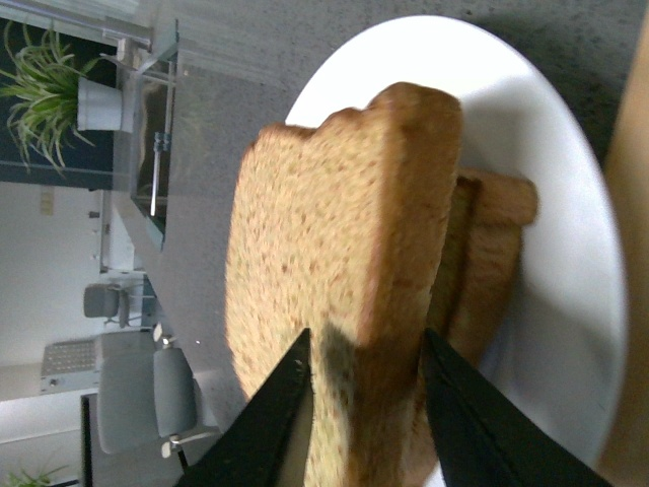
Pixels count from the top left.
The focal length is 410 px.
point (301, 373) observed depth (cm): 8.2
point (507, 217) distance from point (301, 373) (cm): 6.7
far object point (297, 148) vs point (513, 434): point (297, 148)
point (507, 217) depth estimate (cm): 10.6
point (196, 288) distance to camera (cm): 48.8
lens-to-point (524, 423) distance (cm): 6.8
estimated depth of point (407, 338) (cm): 8.8
